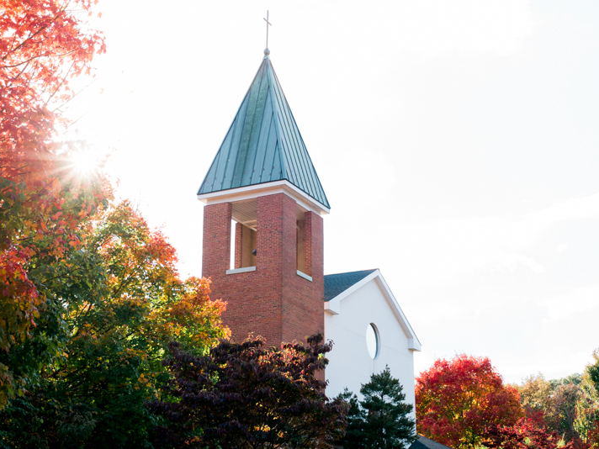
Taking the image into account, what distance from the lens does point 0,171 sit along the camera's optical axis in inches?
371

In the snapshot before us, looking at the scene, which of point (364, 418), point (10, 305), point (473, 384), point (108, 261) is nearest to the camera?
point (10, 305)

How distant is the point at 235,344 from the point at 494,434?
17192 millimetres

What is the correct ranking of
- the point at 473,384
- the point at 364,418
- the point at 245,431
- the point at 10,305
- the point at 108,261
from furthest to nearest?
1. the point at 473,384
2. the point at 364,418
3. the point at 108,261
4. the point at 245,431
5. the point at 10,305

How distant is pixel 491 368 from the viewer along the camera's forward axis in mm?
38312

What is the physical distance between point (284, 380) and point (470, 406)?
26.5m

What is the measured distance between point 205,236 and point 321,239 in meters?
4.50

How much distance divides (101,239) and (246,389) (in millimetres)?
5100

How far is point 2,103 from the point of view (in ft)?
30.7

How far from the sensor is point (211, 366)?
14.7 meters

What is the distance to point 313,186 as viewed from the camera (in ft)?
82.6

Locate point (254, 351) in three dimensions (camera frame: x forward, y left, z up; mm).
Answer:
(14863, 1032, -2905)

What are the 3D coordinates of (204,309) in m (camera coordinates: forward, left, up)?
(17.47, 2.57, -2.30)

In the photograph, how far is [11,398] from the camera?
34.3 ft

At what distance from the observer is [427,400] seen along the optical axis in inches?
1556

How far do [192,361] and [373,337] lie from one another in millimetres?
14078

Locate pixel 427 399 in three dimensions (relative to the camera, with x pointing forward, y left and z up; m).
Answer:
(39.50, -7.86, -10.74)

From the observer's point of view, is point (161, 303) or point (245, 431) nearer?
point (245, 431)

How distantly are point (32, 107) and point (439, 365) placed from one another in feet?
111

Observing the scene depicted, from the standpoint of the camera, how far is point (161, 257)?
54.0ft

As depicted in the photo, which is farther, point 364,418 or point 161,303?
point 364,418

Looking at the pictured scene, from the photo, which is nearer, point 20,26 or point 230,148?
point 20,26

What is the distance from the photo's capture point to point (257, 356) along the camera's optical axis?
1471 cm
